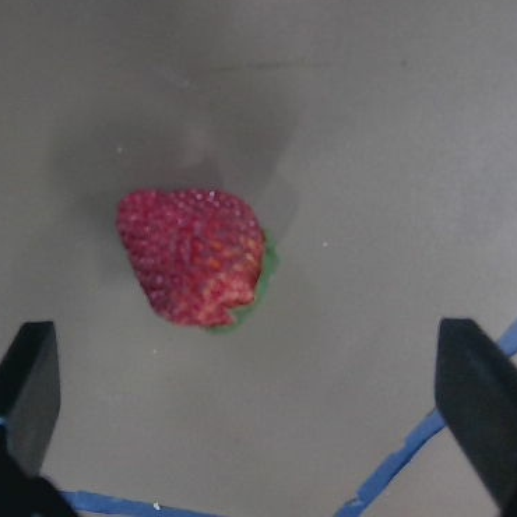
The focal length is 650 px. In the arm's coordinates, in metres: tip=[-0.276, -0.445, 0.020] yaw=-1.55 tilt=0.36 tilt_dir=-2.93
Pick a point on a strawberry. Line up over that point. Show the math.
Strawberry: pixel (194, 243)
Going straight down, the gripper lands at: (244, 332)
Gap right in the picture ≈ -0.011 m
Gap up in the picture ≈ 0.024 m
Picture right, in the arm's axes = (cos(yaw), sin(yaw)) = (cos(-1.55), sin(-1.55)) = (0.021, -1.000)
Picture up, in the arm's axes = (-sin(yaw), cos(yaw)) = (1.000, 0.021)
Move = gap right × picture right + gap up × picture up = -0.011 × (0.021, -1.000) + 0.024 × (1.000, 0.021) = (0.024, 0.012) m
Target = tip + move = (-0.276, -0.445) + (0.024, 0.012) = (-0.252, -0.433) m
Length of the move = √(0.024² + 0.012²) = 0.027 m
Lined up to begin with (within 0.02 m)? 0.027 ≥ 0.02, so no
